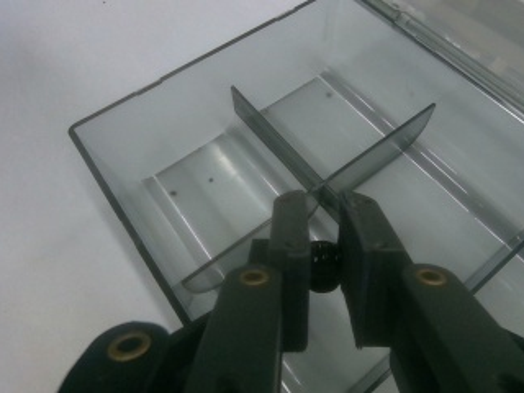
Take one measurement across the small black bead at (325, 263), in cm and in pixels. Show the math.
True size ≈ 1.3 cm
Endpoints: (325, 241), (325, 292)
Size in the image = 292 − 241 = 51 px
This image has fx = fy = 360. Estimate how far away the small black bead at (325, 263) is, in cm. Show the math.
Distance from the camera = focal length × true size ÷ size in the image = 360 × 1.3 ÷ 51 = 9.2 cm
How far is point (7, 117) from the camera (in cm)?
18.1
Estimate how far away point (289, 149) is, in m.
0.139
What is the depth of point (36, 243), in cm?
15.0
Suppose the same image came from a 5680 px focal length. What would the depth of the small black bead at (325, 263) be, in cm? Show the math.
Distance from the camera = focal length × true size ÷ size in the image = 5680 × 1.3 ÷ 51 = 144.8 cm
